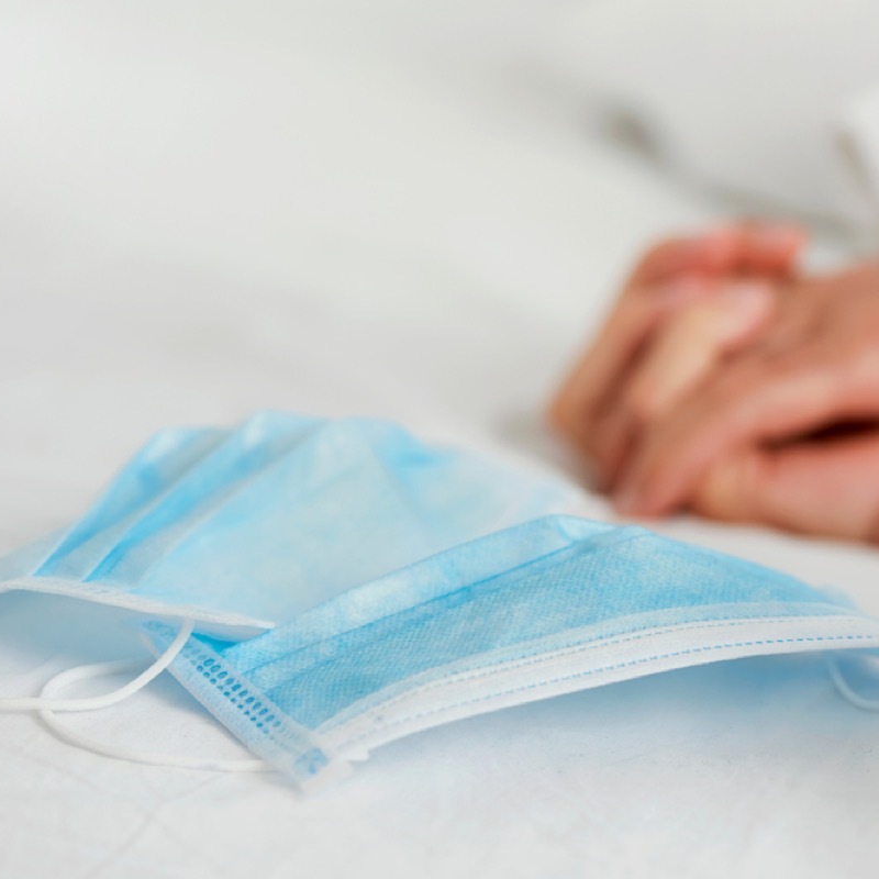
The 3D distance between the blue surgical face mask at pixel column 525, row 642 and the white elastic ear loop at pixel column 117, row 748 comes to 85 millimetres.
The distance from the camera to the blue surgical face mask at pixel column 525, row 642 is 386 millimetres.
